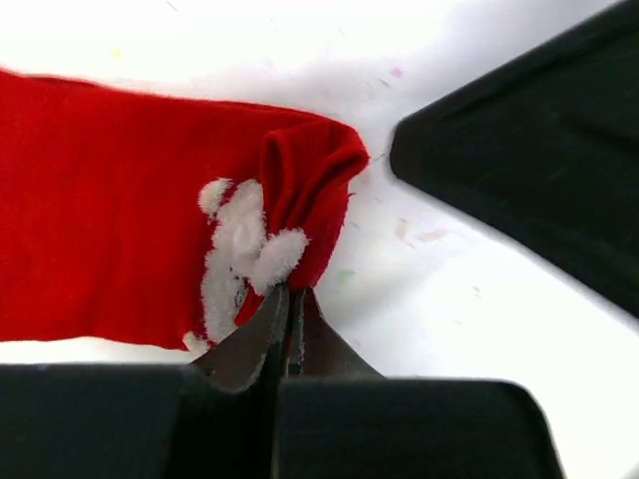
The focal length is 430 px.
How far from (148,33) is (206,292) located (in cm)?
8.2

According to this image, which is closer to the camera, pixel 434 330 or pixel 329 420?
pixel 329 420

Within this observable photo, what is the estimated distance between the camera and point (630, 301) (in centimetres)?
6.5

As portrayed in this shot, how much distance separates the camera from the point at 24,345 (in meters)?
0.13

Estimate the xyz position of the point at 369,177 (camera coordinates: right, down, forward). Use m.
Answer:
(0.019, -0.024, 0.167)

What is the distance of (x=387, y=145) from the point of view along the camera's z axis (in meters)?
0.17

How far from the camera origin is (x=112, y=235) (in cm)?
13.0

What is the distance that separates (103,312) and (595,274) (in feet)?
0.43

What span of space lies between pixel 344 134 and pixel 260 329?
75 millimetres

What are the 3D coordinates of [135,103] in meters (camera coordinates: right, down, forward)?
(-0.055, -0.041, 0.127)

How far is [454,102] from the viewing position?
80 mm

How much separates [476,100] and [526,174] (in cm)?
1.6

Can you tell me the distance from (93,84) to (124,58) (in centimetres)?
1.2

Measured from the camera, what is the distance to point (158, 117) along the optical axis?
0.13 m

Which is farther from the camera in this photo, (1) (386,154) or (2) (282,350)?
(1) (386,154)

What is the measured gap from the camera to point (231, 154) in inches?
5.39

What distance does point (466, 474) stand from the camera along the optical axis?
29 millimetres

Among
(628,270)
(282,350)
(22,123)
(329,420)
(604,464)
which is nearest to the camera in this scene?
(329,420)

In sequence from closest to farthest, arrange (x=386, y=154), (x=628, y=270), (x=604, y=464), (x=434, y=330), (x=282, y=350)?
(x=628, y=270)
(x=282, y=350)
(x=386, y=154)
(x=434, y=330)
(x=604, y=464)

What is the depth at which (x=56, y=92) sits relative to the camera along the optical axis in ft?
0.39

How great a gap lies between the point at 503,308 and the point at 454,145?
15.2 cm

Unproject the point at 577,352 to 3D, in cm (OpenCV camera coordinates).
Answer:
(14.4, 6.3, 23.9)

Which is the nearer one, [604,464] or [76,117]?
[76,117]
